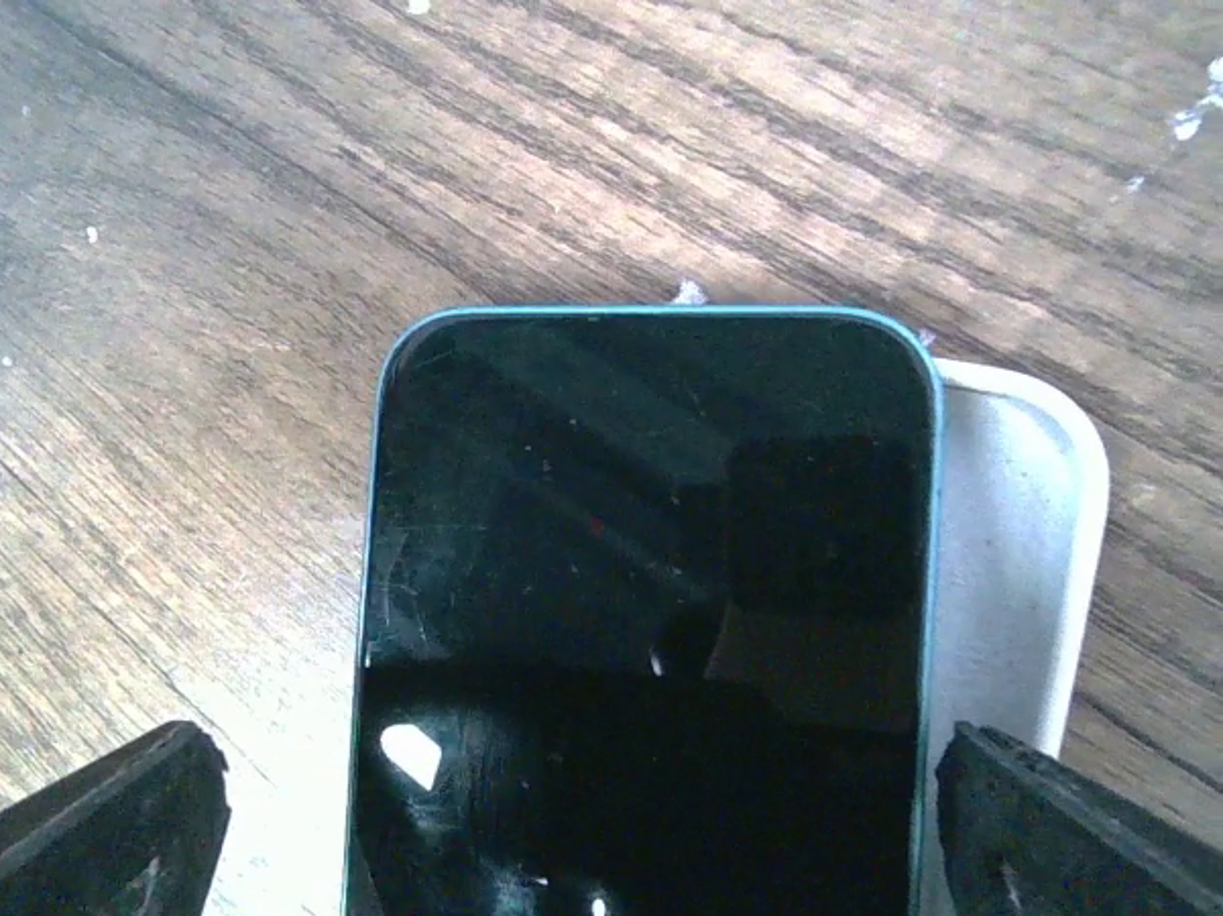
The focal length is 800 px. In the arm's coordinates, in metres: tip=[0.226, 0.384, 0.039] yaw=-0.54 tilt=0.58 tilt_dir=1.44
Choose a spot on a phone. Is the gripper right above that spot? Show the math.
Phone: pixel (637, 741)
Spot straight below the gripper: (584, 771)
Offset right in the picture ≈ 0.007 m
Offset up in the picture ≈ 0.004 m
Picture right, in the arm's axes = (cos(yaw), sin(yaw)) = (cos(-0.54), sin(-0.54)) = (0.858, -0.514)
Picture up, in the arm's axes = (-sin(yaw), cos(yaw)) = (0.514, 0.858)
Move = offset right · picture right + offset up · picture up = 0.007 · (0.858, -0.514) + 0.004 · (0.514, 0.858) = (0.008, 0.000) m
Goal = tip + move = (0.226, 0.384) + (0.008, 0.000) = (0.234, 0.384) m
Distance to move = √(0.008² + 0.000²) = 0.008 m
Lined up (within 0.02 m)? 0.008 < 0.02, so yes
